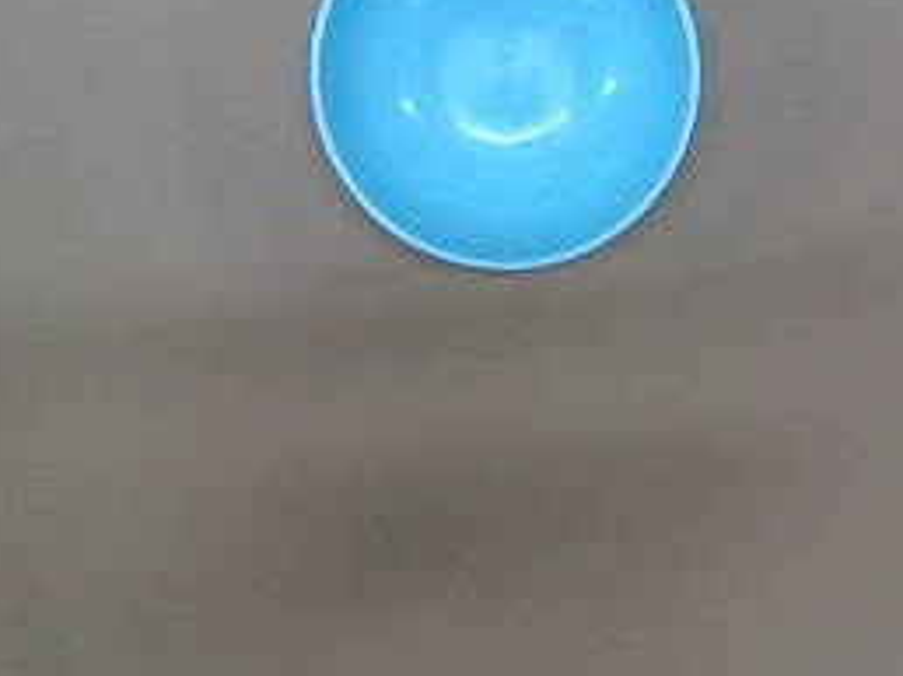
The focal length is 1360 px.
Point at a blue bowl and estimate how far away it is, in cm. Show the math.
Pixel: (505, 36)
Edge pixels: (313, 75), (698, 75)
Apparent span = 698 − 313 = 385 px
Physical span ≈ 13.4 cm
Depth = focal length × physical span / apparent span = 1360 × 13.4 / 385 = 47.3 cm
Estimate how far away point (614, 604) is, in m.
0.574
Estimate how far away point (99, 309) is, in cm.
53.6
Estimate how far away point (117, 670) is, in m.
0.572
